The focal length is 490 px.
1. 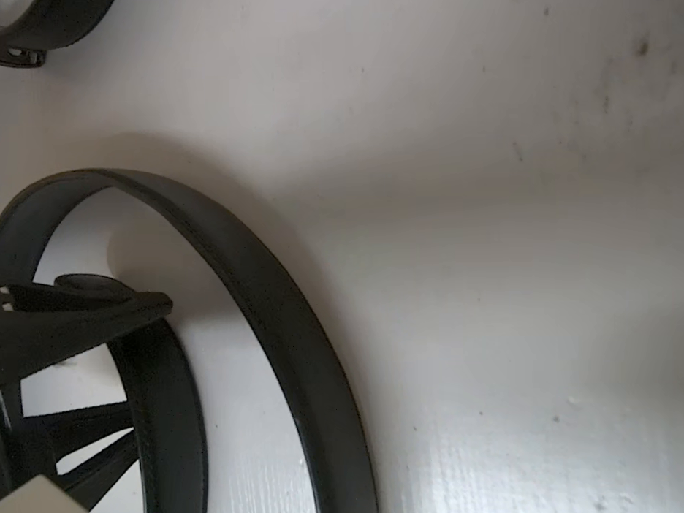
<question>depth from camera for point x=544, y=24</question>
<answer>Approx. 14.4 cm</answer>
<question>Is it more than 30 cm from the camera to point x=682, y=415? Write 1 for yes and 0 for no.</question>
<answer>0</answer>
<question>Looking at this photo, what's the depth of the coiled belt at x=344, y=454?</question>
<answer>Approx. 16.1 cm</answer>
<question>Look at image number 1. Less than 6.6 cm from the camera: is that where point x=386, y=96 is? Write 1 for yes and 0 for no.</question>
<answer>0</answer>
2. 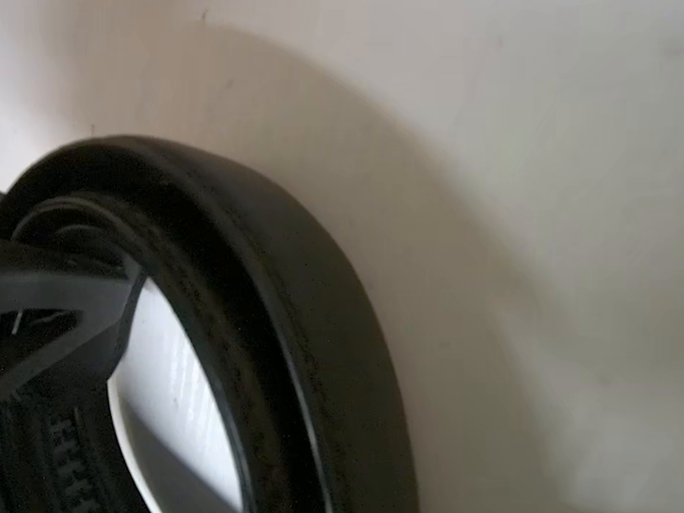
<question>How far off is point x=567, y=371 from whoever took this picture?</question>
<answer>Approx. 8.9 cm</answer>
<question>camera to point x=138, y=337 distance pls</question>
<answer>Approx. 14.2 cm</answer>
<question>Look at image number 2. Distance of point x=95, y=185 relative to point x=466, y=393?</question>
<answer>Approx. 8.7 cm</answer>
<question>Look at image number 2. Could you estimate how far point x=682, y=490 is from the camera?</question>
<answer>Approx. 8.3 cm</answer>
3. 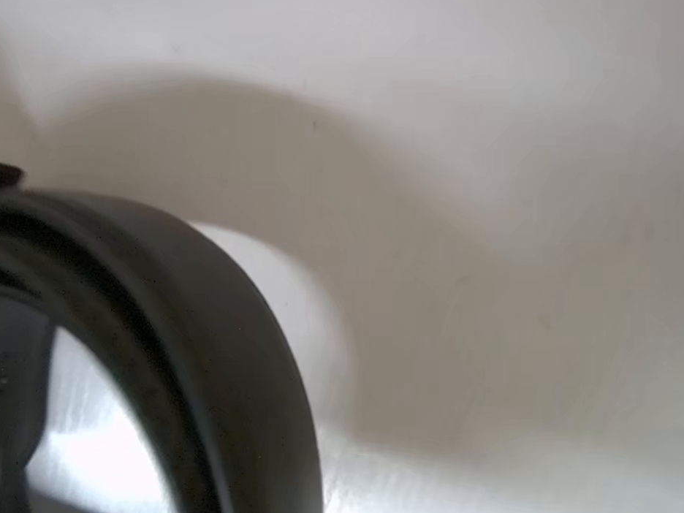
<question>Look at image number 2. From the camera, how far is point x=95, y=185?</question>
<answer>Approx. 10.2 cm</answer>
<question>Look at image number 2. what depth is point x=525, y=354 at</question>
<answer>Approx. 9.2 cm</answer>
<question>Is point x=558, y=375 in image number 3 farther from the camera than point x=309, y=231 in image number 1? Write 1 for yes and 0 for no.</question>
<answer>0</answer>
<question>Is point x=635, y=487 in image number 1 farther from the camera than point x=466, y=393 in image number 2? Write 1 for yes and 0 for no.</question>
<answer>1</answer>
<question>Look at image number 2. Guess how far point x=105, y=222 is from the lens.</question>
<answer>Approx. 9.5 cm</answer>
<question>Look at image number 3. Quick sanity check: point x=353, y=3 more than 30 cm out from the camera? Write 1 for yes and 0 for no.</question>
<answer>0</answer>
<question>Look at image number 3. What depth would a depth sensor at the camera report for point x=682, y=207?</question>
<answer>Approx. 13.8 cm</answer>
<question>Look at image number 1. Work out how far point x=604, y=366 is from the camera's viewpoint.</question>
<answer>Approx. 14.0 cm</answer>
